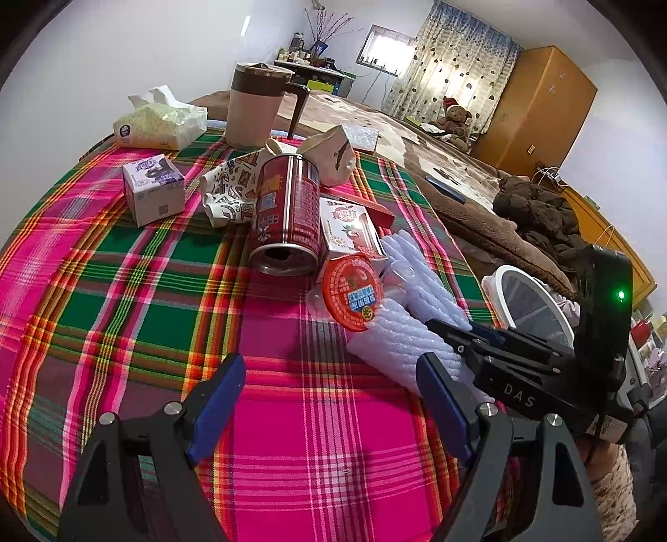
Is the spot at (473, 141) nearer to the point the photo was taken from than the spot at (408, 347)? (Y/N) -> N
Looking at this photo, would you say the spot at (379, 112) is nearer to the camera than the spot at (289, 415)? (Y/N) -> N
Estimate how far from the lens the spot at (203, 428) is. Measure in feet. -> 0.2 feet
Could you check if the spot at (423, 95) is closer to the camera than 3 feet? (Y/N) -> N
Depth estimate for the spot at (318, 84), please. Measure in feet. -> 6.0 feet
